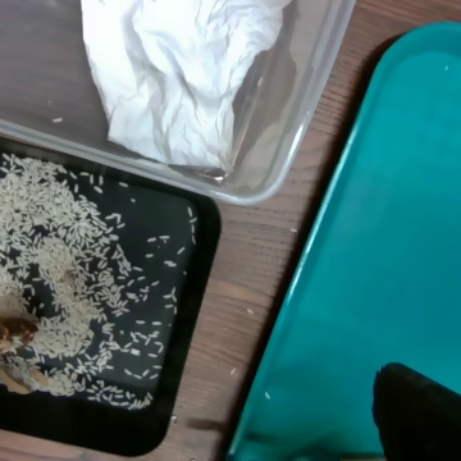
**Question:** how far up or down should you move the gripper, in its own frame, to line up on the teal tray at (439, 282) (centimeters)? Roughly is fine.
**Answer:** 10 down

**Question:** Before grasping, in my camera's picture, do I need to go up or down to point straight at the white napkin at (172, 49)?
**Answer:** up

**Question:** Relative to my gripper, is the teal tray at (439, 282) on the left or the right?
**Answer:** right

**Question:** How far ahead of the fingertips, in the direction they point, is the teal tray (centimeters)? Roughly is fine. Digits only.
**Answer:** 19

